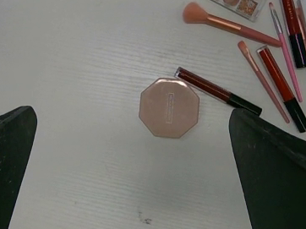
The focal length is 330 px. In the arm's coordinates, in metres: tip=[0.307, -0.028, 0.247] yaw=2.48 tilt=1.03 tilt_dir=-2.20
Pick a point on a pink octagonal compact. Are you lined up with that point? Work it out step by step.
Pink octagonal compact: pixel (169, 108)
Spot straight below the gripper: (150, 119)
Gap right in the picture ≈ 0.020 m
Gap up in the picture ≈ 0.012 m
Picture right, in the arm's axes = (cos(yaw), sin(yaw)) = (cos(2.48), sin(2.48)) = (-0.789, 0.614)
Picture up, in the arm's axes = (-sin(yaw), cos(yaw)) = (-0.614, -0.789)
Move = gap right × picture right + gap up × picture up = 0.020 × (-0.789, 0.614) + 0.012 × (-0.614, -0.789) = (-0.023, 0.003) m
Target = tip + move = (0.307, -0.028) + (-0.023, 0.003) = (0.284, -0.025) m
Length of the move = √((-0.023)² + 0.003²) = 0.023 m
Lined up (within 0.02 m)? 0.023 ≥ 0.02, so no
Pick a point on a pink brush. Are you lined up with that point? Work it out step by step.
Pink brush: pixel (220, 22)
Spot straight below the gripper: (150, 119)
Gap right in the picture ≈ 0.079 m
Gap up in the picture ≈ 0.111 m
Picture right, in the arm's axes = (cos(yaw), sin(yaw)) = (cos(2.48), sin(2.48)) = (-0.789, 0.614)
Picture up, in the arm's axes = (-sin(yaw), cos(yaw)) = (-0.614, -0.789)
Move = gap right × picture right + gap up × picture up = 0.079 × (-0.789, 0.614) + 0.111 × (-0.614, -0.789) = (-0.130, -0.039) m
Target = tip + move = (0.307, -0.028) + (-0.130, -0.039) = (0.177, -0.067) m
Length of the move = √((-0.130)² + (-0.039)²) = 0.136 m
Lined up (within 0.02 m)? 0.136 ≥ 0.02, so no
